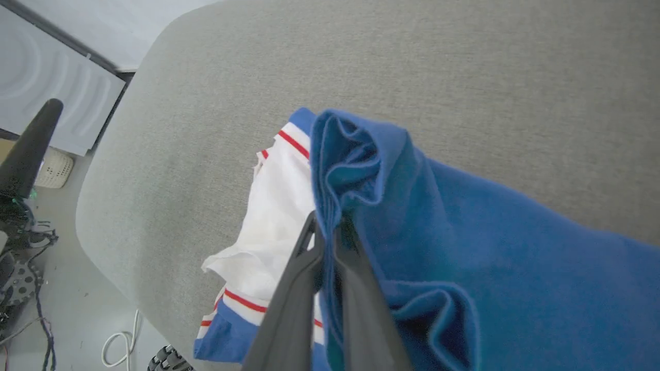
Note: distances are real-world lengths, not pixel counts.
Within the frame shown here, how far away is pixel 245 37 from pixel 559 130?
14.28 inches

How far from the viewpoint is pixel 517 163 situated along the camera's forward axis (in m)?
0.158

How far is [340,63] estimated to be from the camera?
249 mm

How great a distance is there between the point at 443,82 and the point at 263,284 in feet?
0.677

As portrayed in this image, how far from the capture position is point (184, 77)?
0.367 meters

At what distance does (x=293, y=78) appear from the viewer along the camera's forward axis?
0.267 m

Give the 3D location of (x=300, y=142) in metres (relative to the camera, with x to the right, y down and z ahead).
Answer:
(-0.022, -0.032, 0.199)

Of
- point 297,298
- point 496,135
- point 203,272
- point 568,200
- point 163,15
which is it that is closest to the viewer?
point 297,298

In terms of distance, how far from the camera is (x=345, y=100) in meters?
0.228

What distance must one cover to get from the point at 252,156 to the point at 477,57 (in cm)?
21.2

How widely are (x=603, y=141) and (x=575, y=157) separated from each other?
0.061 feet

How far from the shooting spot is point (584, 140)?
0.484 ft

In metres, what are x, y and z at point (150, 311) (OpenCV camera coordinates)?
(-0.184, 0.132, 0.256)

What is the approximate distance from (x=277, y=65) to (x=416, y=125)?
180 mm

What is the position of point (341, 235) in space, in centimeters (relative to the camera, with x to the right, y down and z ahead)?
(0.4, 1.8, 8.7)

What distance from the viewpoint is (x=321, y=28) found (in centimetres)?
28.5

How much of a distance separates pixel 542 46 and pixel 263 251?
0.253 meters

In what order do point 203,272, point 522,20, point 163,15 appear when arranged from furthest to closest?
point 163,15 > point 203,272 > point 522,20

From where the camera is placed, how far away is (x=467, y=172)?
167 mm

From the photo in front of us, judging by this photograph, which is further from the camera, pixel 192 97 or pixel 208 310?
pixel 192 97

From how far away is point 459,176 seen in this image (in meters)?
0.152

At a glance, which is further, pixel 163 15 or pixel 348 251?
pixel 163 15

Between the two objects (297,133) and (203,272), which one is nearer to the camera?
(297,133)
